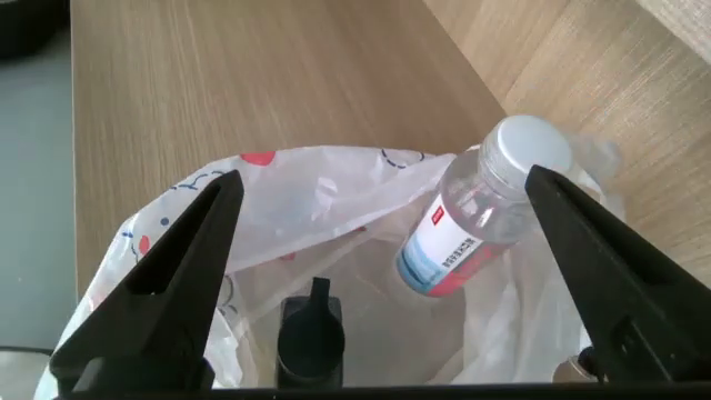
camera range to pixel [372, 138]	0.404 metres
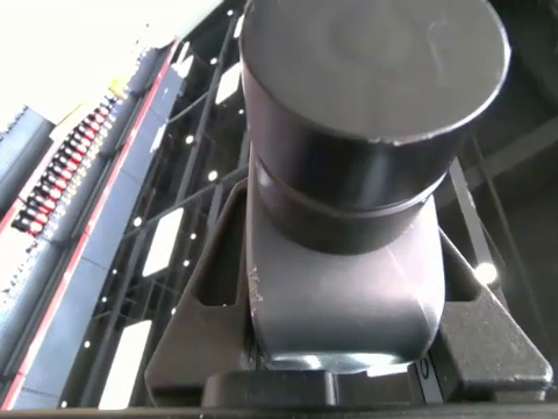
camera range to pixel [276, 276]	0.074 metres
